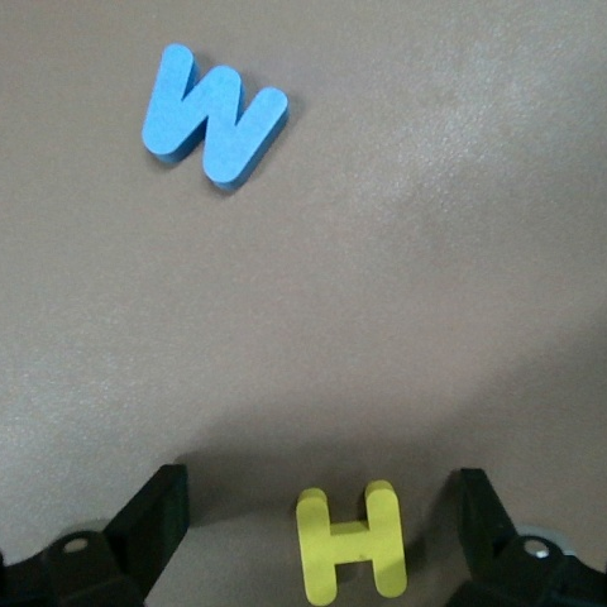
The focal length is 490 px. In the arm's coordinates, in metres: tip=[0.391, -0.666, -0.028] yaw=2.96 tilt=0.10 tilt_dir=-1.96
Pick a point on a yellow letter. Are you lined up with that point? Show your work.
Yellow letter: pixel (372, 540)
Going straight down, the gripper lands at: (324, 494)
Offset right in the image ≈ 0.015 m
Offset up in the image ≈ -0.003 m
Image right, in the arm's axes = (cos(yaw), sin(yaw)) = (cos(2.96), sin(2.96)) = (-0.984, 0.181)
Image up, in the arm's axes = (-sin(yaw), cos(yaw)) = (-0.181, -0.984)
Move = offset right × image right + offset up × image up = 0.015 × (-0.984, 0.181) + (-0.003) × (-0.181, -0.984) = (-0.014, 0.006) m
Goal = tip + move = (0.391, -0.666) + (-0.014, 0.006) = (0.377, -0.660) m
Distance to move = √((-0.014)² + 0.006²) = 0.015 m
Lined up (within 0.02 m)? 0.015 < 0.02, so yes
